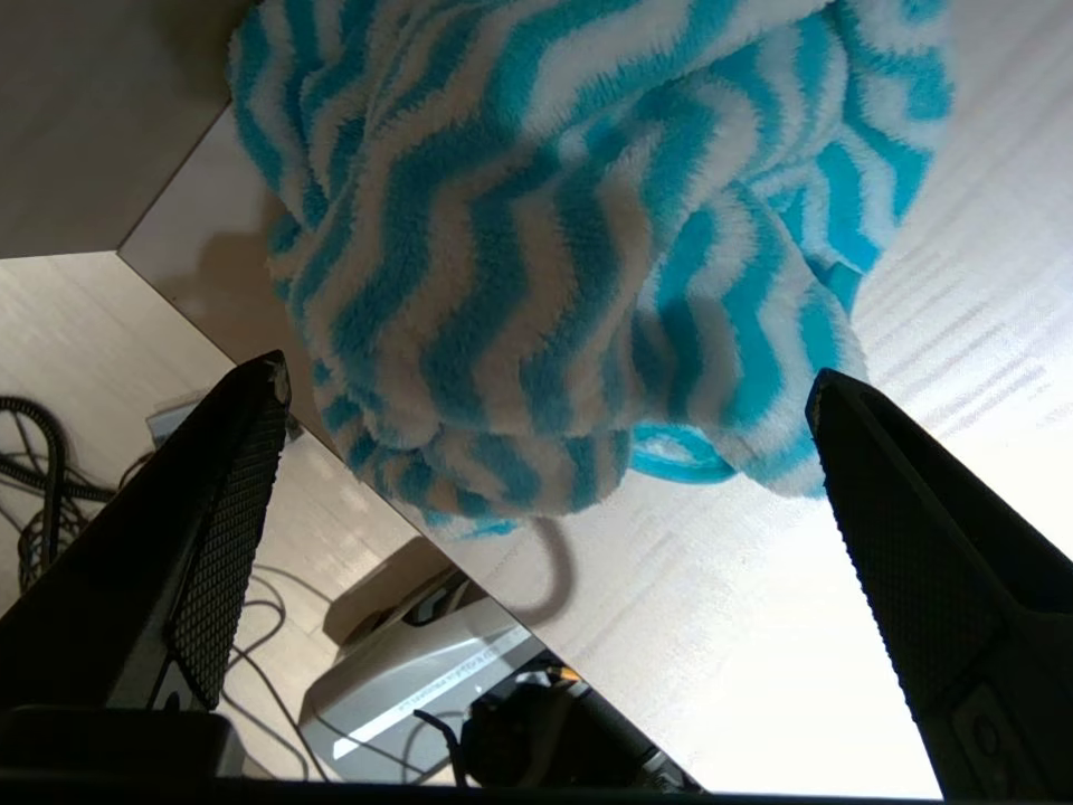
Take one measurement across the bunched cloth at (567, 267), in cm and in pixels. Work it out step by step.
True size ≈ 18.5 cm
Endpoints: (272, 267), (873, 267)
Apparent size = 873 - 272 = 601 px
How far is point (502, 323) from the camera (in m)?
0.137
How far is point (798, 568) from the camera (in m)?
0.273
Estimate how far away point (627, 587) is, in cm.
27.7
